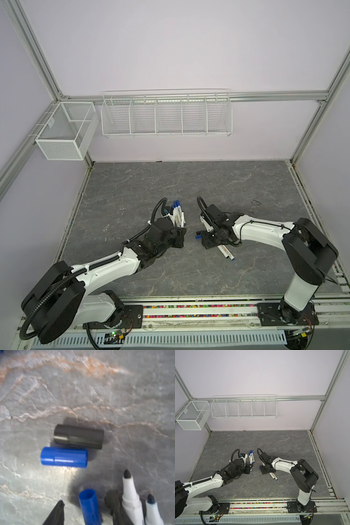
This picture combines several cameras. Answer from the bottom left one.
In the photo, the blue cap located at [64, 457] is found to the left of the gripper.
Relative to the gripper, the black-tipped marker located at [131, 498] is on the right.
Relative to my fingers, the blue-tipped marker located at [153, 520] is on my right.
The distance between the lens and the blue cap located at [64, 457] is 3.3 inches.
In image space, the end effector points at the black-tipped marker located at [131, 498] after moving up.
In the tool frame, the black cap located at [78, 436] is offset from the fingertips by 0.2 inches to the left, 2.1 inches up and 0.4 inches forward.
